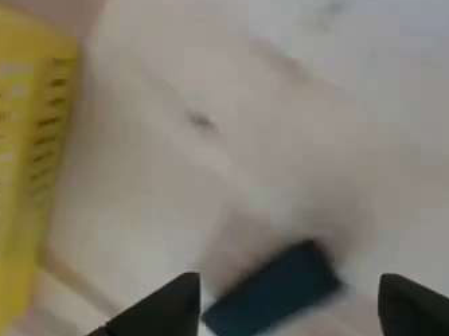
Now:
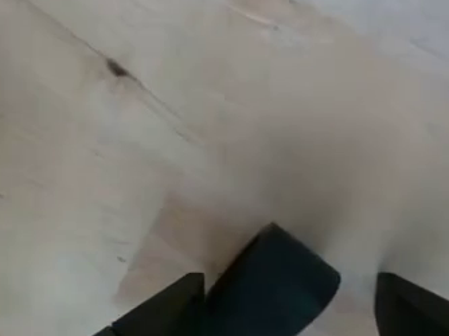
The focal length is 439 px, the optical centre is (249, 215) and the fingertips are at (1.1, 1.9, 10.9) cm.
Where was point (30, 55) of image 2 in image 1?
[149, 109]
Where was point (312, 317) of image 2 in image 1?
[324, 305]
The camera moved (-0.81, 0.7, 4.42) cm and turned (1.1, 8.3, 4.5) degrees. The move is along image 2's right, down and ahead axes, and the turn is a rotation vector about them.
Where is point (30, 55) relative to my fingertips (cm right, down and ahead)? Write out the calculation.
Same point in image 1: (149, 109)
Lens distortion: small
Corrected for the turn = (149, 109) rotated by (-1.1, -8.3, -4.5) degrees = (72, 124)
Shift in y = 124 - 55 = 69 px
Pixels from centre = 124 - 215 = -91 px
Depth = (focal length · move down - pixels from centre · move ahead) / shift = (439 · 0.7 - (-91) · 4.42) / 69 = (307.3 - (-402.22)) / 69 = 709.52 / 69 = 10.3 cm
Right of the camera = (x - centre x) · depth / focal length = (30 - 249) · 10.3 / 439 = -5.1 cm
Down from the camera = (y - centre y) · depth / focal length = (55 - 215) · 10.3 / 439 = -3.8 cm
From the fingertips = (right, down, depth) - fingertips = (-5.1, -3.8, 10.3) - (1.1, 1.9, 10.9) = (-6.2, -5.7, -0.6) cm
Would closing now pinch that exact spot? no
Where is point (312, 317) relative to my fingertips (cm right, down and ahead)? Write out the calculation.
Same point in image 1: (324, 305)
Lens distortion: small
Corrected for the turn = (324, 305) rotated by (-1.1, -8.3, -4.5) degrees = (267, 309)
Shift in x = 267 - 312 = -45 px
Pixels from centre = 267 - 249 = 18 px
Depth = (focal length · move right - pixels from centre · move ahead) / shift = (439 · (-0.81) - 18 · 4.42) / (-45) = (-355.59 - 79.56) / (-45) = -435.15 / (-45) = 9.7 cm
Right of the camera = (x - centre x) · depth / focal length = (312 - 249) · 9.7 / 439 = 1.4 cm
Down from the camera = (y - centre y) · depth / focal length = (317 - 215) · 9.7 / 439 = 2.3 cm
From the fingertips = (right, down, depth) - fingertips = (1.4, 2.3, 9.7) - (1.1, 1.9, 10.9) = (0.3, 0.4, -1.2) cm
Would closing now pinch that exact spot? yes
